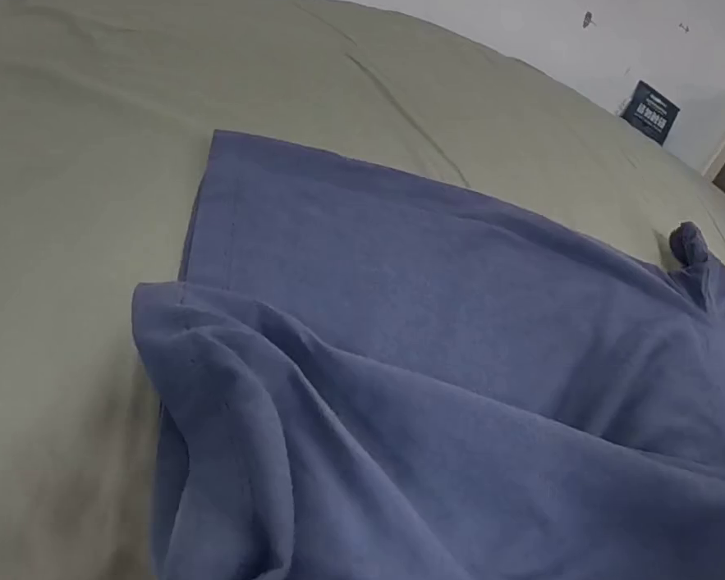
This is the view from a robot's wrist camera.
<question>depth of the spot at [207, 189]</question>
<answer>Roughly 25.3 cm.</answer>
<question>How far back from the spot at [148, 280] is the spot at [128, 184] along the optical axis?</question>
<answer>Roughly 4.3 cm.</answer>
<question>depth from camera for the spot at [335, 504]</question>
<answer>Roughly 13.0 cm.</answer>
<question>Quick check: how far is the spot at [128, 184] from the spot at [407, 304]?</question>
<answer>Roughly 16.5 cm.</answer>
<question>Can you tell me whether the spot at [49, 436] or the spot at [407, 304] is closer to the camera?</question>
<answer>The spot at [49, 436].</answer>
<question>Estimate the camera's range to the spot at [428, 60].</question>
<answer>Roughly 62.5 cm.</answer>
